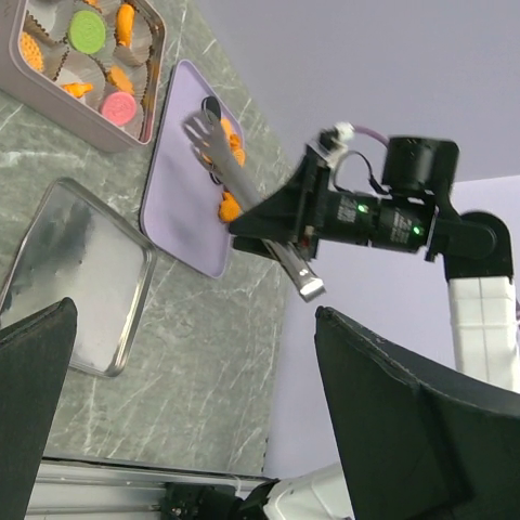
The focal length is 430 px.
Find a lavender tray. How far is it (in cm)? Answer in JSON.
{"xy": [180, 219], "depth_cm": 64.7}
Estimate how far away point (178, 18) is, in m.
0.66
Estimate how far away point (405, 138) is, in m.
0.43
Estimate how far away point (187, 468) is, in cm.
64.9
